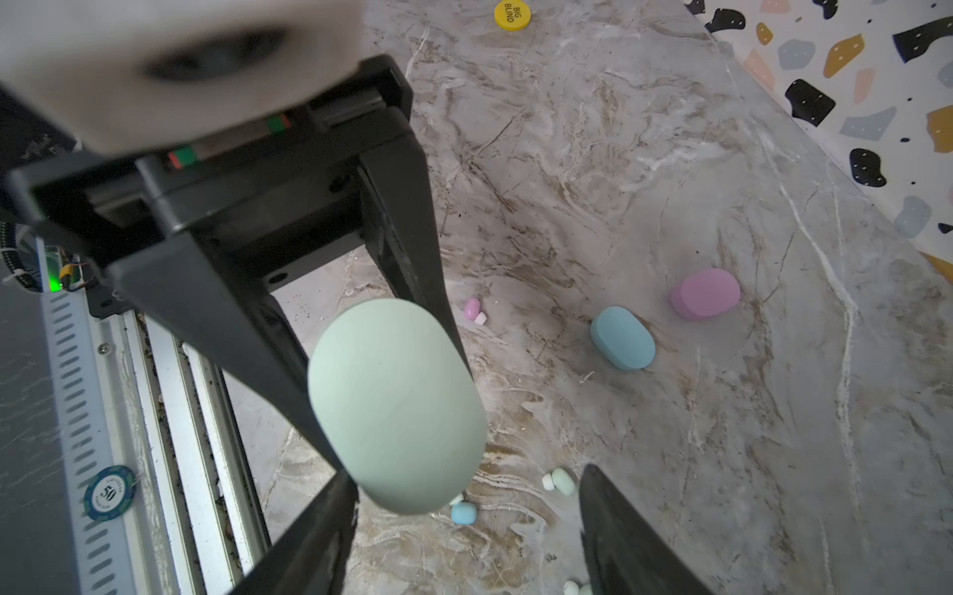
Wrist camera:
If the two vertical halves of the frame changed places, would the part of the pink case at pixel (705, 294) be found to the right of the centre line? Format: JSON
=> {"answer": "no"}
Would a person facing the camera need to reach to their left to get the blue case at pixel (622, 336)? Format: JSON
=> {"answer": "yes"}
